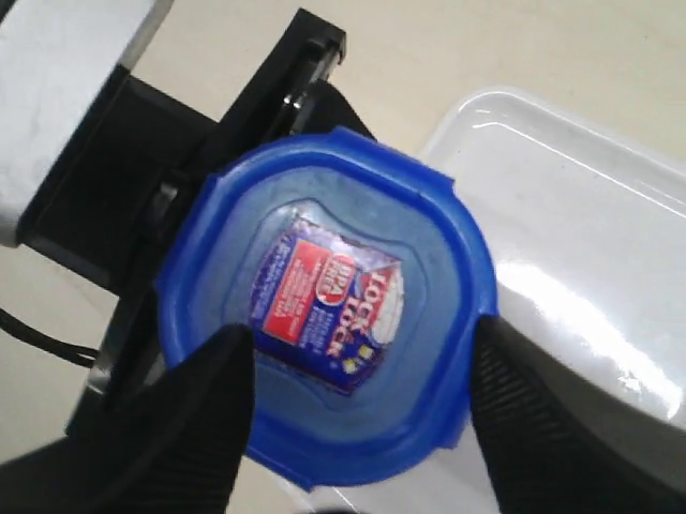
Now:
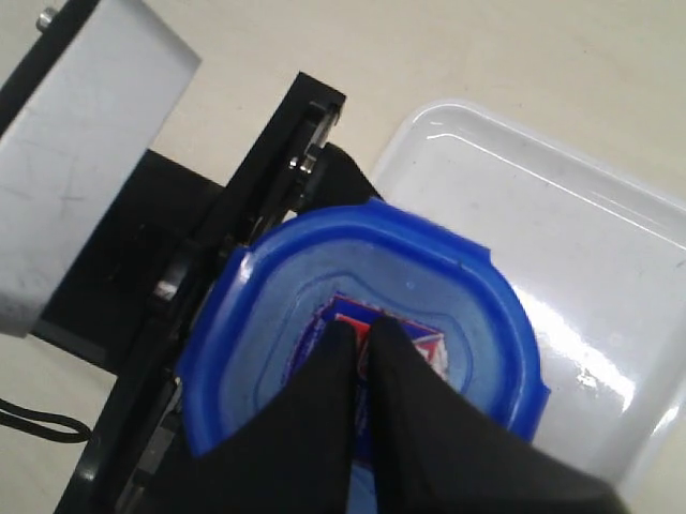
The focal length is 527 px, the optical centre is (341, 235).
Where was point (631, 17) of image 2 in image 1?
out of view
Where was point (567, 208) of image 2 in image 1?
[618, 201]
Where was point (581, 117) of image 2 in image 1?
[638, 106]
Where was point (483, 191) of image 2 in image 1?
[529, 181]
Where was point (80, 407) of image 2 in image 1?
hidden
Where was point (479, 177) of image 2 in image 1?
[525, 167]
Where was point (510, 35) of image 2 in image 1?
[566, 21]
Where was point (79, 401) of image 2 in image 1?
hidden
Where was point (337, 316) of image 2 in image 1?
moved
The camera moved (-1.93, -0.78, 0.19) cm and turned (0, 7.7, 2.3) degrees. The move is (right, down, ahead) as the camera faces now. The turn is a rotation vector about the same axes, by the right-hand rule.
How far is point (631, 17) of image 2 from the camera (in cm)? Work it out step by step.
Same point in image 1: out of view, so can't triangulate
Estimated depth ≈ 30.7 cm
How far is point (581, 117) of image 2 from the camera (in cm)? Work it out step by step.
Same point in image 1: (638, 106)
Lens distortion: small
With the camera's turn undone = (638, 106) rotated by (0, -7.7, -2.3) degrees = (546, 104)
Parallax in x = 546 - 581 = -35 px
Pixels from centre = 546 - 341 = 205 px
Depth = (focal length · move right - pixels from centre · move ahead) / parallax = (527 · (-1.93) - 205 · 0.19) / (-35) = (-1017.11 - 38.95) / (-35) = -1056.06 / (-35) = 30.2 cm
